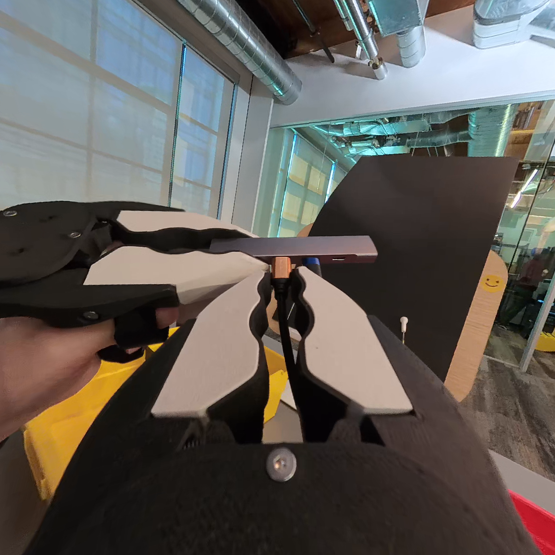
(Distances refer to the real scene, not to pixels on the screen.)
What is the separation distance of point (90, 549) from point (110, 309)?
0.095m

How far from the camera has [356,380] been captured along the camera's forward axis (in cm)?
7.0

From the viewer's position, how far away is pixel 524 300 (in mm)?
4325

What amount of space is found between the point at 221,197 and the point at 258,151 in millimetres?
777

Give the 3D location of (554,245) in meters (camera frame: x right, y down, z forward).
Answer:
(4.105, -0.457, 3.645)

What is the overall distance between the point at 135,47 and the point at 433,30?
2734 millimetres

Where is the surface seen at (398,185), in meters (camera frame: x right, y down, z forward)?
(0.235, -0.175, 0.491)

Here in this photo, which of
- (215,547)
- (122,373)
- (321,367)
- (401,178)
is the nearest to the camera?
(215,547)

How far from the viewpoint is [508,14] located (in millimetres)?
1792

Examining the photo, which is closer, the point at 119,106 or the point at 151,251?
the point at 151,251

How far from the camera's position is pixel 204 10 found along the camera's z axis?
7.196ft

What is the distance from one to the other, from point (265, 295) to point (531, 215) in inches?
223.80

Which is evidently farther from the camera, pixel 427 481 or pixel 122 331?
pixel 122 331

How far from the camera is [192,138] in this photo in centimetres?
313.7

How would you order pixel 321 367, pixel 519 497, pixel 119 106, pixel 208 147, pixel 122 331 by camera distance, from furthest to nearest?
pixel 208 147, pixel 119 106, pixel 519 497, pixel 122 331, pixel 321 367

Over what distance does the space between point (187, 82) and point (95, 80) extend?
3.129ft

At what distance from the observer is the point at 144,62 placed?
2.604 meters

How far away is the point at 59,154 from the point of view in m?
2.280

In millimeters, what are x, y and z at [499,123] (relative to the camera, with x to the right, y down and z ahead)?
(2690, -1850, 3067)

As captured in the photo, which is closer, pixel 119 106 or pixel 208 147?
pixel 119 106

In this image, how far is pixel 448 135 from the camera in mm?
3608

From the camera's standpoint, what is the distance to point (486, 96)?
210.0cm

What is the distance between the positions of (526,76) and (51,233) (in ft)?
10.212
